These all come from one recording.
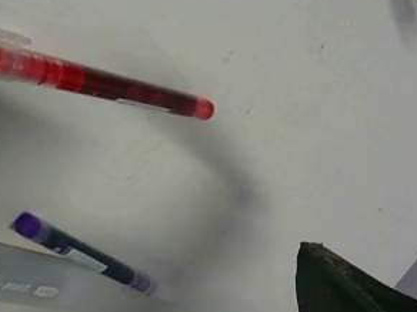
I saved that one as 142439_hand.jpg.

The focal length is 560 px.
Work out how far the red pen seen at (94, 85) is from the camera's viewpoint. Maybe 199mm.
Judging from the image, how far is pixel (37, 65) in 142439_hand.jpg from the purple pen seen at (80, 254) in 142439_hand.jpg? They're about 99mm apart.
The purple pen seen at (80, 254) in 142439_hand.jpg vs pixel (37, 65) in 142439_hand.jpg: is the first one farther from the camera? yes
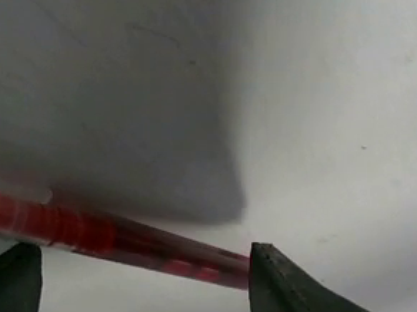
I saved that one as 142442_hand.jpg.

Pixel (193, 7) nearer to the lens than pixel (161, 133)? yes
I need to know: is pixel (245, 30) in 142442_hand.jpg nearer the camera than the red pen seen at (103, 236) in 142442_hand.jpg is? yes
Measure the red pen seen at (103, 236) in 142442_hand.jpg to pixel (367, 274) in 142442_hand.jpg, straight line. Roughly 139mm in a straight line.
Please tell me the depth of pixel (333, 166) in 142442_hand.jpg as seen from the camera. Maybe 152mm.
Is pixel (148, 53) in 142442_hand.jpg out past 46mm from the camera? yes
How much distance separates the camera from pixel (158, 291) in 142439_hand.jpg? 326mm, roughly.
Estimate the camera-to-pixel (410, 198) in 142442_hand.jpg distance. Roughly 182mm.
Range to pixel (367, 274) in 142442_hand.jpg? About 236mm from the camera.
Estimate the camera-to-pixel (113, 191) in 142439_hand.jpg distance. Looks like 249mm.
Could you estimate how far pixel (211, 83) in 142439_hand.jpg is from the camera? Looks like 255mm.
